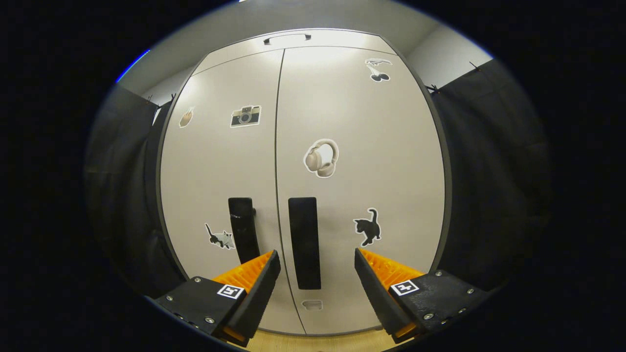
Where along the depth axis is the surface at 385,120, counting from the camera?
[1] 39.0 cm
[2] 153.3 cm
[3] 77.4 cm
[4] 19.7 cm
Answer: [4] 19.7 cm
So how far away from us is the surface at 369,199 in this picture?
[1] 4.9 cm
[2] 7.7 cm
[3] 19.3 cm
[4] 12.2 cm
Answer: [3] 19.3 cm
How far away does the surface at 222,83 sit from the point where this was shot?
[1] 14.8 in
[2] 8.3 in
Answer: [2] 8.3 in
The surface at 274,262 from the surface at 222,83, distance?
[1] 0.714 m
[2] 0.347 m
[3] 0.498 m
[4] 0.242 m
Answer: [2] 0.347 m
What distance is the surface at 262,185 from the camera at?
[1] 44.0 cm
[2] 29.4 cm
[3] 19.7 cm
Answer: [3] 19.7 cm
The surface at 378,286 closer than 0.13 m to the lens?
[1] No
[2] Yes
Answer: [2] Yes
